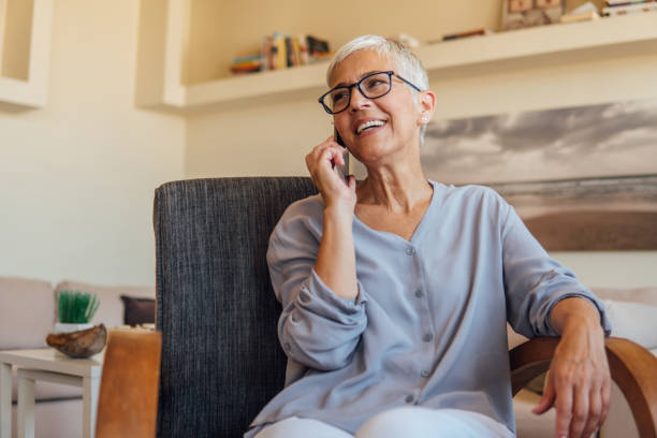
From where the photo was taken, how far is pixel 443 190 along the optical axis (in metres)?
1.49

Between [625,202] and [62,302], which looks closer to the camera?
[62,302]

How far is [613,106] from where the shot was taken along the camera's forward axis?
387cm

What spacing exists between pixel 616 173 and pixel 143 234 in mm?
3282

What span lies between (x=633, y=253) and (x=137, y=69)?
141 inches

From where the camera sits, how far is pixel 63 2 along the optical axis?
4.86 m

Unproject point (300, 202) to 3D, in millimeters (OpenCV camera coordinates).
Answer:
(-61, -35, 1517)

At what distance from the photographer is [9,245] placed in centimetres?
449

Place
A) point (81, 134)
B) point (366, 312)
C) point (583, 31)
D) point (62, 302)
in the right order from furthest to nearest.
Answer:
point (81, 134) > point (583, 31) > point (62, 302) > point (366, 312)

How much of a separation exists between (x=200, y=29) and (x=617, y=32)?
3175 mm

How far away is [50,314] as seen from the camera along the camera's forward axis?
13.4ft

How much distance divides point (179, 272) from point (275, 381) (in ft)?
1.02

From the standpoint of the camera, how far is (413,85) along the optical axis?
152 centimetres

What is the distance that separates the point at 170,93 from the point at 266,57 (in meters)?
0.75

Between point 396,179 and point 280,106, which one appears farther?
point 280,106

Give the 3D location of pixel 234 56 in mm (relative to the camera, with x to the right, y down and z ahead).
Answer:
(-731, -1267, 5551)

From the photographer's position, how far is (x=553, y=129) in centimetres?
402

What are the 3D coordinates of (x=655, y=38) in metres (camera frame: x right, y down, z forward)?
(1.63, -0.90, 3.55)

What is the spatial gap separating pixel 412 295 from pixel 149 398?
54 centimetres

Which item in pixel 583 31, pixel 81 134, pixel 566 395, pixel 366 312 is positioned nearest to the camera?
pixel 566 395

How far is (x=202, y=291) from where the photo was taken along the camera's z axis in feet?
4.91

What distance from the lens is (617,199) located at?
12.5 feet

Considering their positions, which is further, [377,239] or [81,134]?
[81,134]
